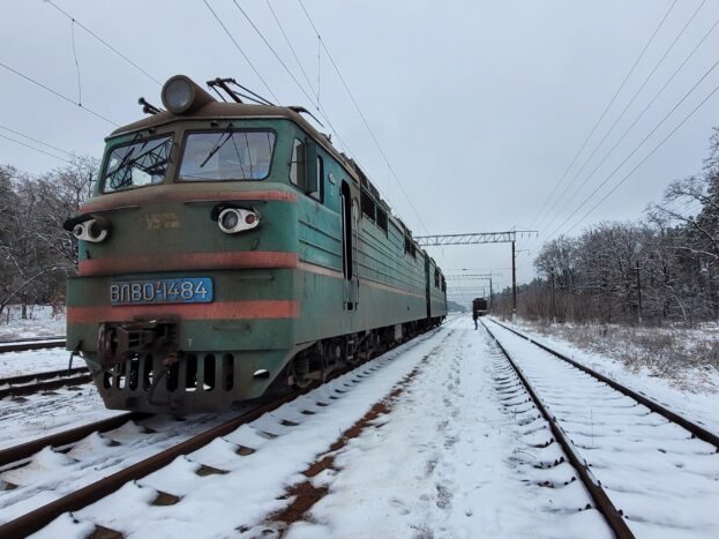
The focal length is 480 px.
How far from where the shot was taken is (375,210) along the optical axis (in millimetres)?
9394

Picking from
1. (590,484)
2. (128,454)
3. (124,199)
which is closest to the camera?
(590,484)

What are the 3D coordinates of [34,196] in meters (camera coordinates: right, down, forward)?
(-21.71, -4.85, 32.16)

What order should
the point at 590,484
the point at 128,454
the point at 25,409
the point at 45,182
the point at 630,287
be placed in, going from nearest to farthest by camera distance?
the point at 590,484, the point at 128,454, the point at 25,409, the point at 45,182, the point at 630,287

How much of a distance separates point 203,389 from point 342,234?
3.03 metres

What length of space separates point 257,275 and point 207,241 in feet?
1.90

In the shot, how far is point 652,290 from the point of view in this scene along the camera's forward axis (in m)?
44.5

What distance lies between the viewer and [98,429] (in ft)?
14.2

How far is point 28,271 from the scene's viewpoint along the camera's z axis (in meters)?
31.0

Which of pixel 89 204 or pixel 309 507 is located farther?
pixel 89 204

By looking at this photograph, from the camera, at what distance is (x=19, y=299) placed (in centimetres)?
3283

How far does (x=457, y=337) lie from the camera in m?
20.5

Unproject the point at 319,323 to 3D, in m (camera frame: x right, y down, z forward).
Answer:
(-0.45, 0.61, 5.33)

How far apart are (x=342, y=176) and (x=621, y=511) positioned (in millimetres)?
5332

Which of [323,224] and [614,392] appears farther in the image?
[614,392]

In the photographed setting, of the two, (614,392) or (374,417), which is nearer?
(374,417)

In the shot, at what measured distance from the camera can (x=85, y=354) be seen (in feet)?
15.6

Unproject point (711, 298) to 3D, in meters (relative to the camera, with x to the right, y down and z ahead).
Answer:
(33.52, 2.75, 44.74)

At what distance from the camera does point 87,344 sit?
15.4 feet

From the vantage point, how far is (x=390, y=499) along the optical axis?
3042mm

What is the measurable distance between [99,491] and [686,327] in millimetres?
30591

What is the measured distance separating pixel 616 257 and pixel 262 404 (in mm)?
55374

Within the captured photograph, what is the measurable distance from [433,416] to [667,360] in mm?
8356
